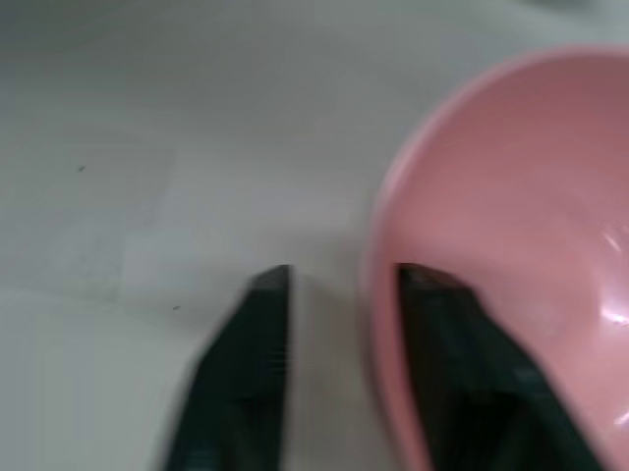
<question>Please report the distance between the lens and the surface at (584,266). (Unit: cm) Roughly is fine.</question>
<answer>about 12 centimetres</answer>
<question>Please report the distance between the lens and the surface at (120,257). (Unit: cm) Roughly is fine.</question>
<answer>about 11 centimetres</answer>
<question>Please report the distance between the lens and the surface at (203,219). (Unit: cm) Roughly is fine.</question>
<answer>about 12 centimetres</answer>
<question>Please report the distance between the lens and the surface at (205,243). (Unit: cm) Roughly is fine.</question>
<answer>about 12 centimetres</answer>
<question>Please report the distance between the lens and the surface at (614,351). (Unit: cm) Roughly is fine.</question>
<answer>about 12 centimetres</answer>
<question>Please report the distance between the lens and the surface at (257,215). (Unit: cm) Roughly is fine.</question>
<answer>about 12 centimetres</answer>
